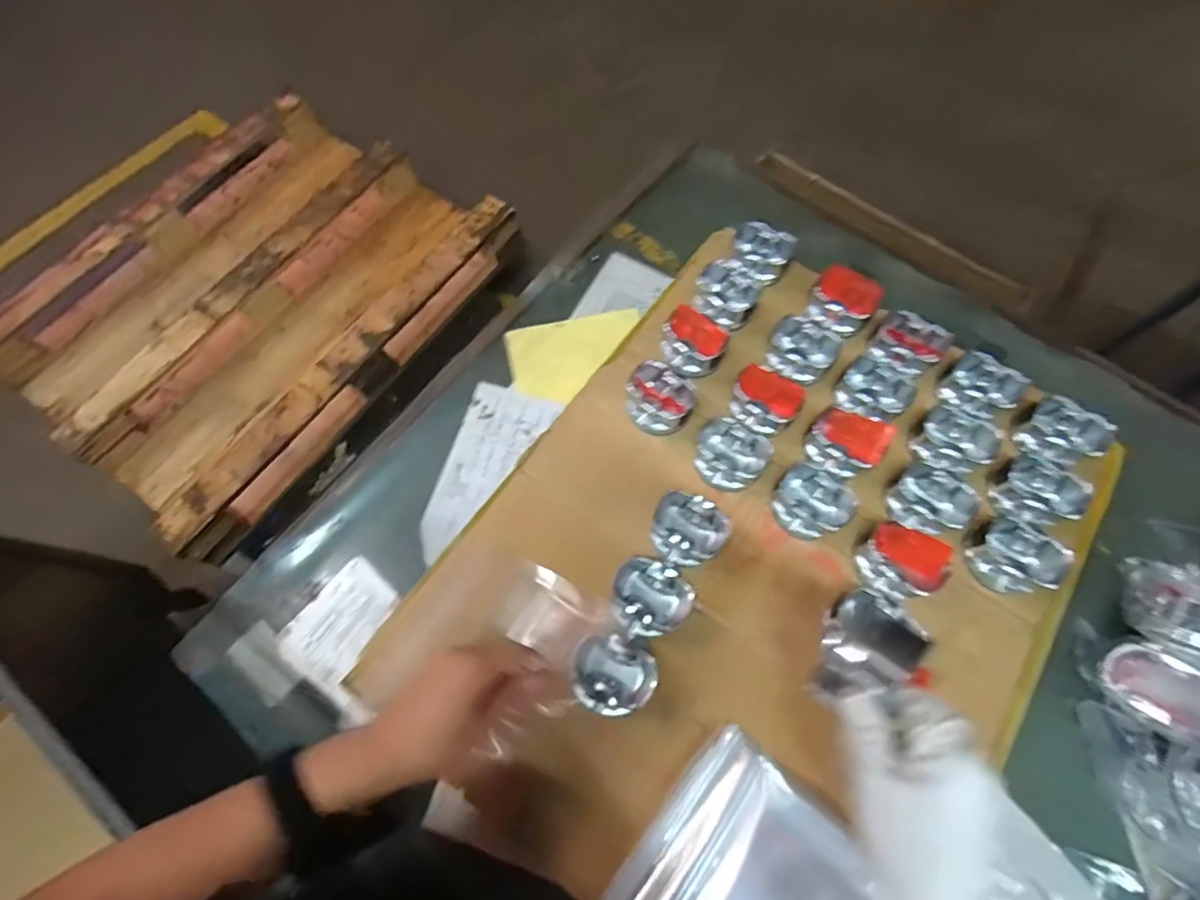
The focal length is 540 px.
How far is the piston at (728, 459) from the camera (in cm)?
54.2
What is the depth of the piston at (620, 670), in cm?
45.9
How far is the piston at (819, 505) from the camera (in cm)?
51.7
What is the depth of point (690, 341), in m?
0.562
